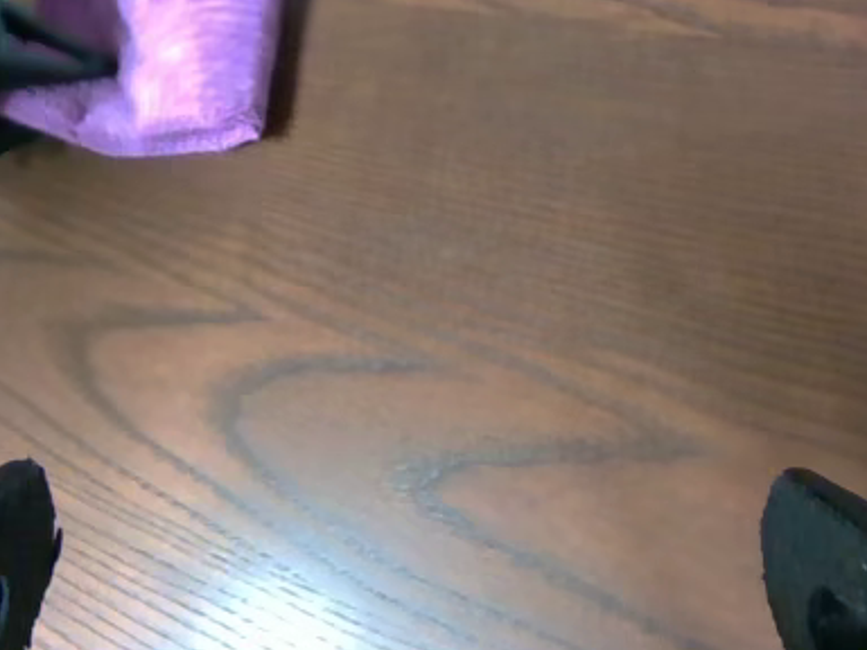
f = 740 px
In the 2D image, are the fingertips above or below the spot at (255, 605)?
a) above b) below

a

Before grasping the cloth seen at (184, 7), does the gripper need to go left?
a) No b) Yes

b

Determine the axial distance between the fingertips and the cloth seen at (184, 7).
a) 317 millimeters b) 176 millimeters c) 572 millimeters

a

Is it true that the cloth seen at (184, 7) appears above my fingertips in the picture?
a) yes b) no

a

